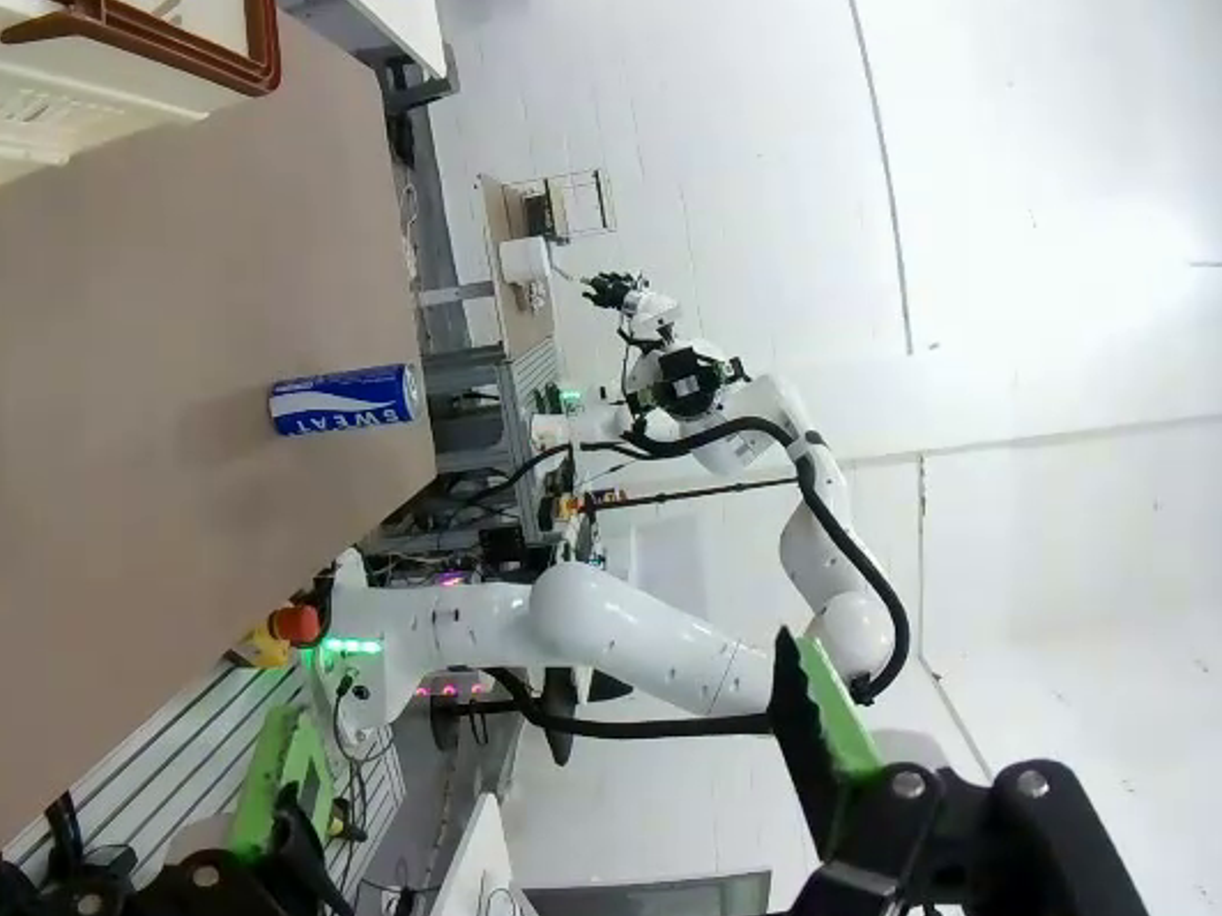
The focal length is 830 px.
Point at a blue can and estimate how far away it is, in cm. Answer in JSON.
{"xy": [369, 397], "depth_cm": 71.1}
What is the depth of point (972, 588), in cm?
410.2
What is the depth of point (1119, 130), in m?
3.11
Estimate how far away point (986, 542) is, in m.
4.01
